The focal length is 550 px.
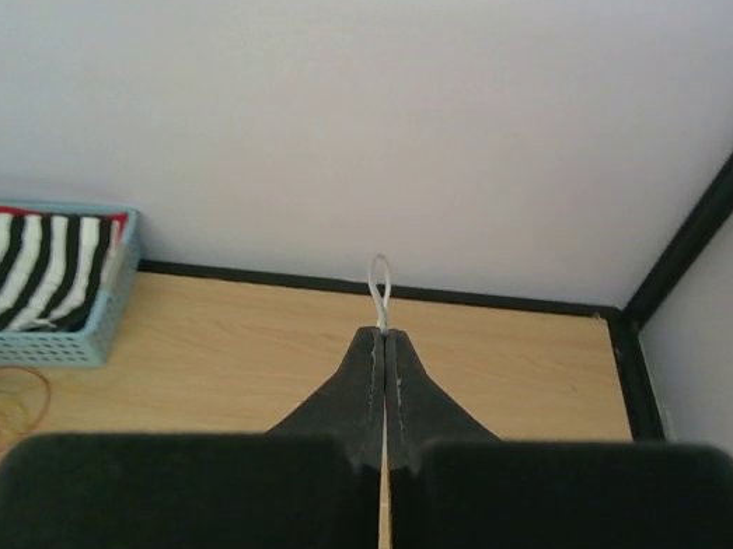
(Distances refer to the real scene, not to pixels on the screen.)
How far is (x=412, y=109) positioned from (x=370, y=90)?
0.163ft

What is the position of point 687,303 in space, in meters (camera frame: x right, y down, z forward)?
(0.418, 0.037, 0.689)

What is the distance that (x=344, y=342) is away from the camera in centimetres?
72.8

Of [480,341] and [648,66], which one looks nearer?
[648,66]

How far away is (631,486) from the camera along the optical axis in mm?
32

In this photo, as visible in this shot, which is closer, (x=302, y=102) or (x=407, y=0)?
(x=407, y=0)

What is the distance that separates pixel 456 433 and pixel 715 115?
2.044ft

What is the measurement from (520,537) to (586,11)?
0.560m

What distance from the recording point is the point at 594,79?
0.539 meters

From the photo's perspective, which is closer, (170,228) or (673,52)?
(673,52)

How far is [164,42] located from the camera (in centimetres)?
56.1

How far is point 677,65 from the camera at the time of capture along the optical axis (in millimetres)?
518

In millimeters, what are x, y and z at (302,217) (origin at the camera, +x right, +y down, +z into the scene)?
(-84, -75, 736)

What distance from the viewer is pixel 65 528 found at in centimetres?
3.1

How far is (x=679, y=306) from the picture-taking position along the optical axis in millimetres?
707

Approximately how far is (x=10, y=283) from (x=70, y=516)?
2.588 ft

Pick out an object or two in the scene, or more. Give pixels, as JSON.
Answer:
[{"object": "thin white strip", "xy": [381, 307]}]

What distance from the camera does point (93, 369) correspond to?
69.4 cm
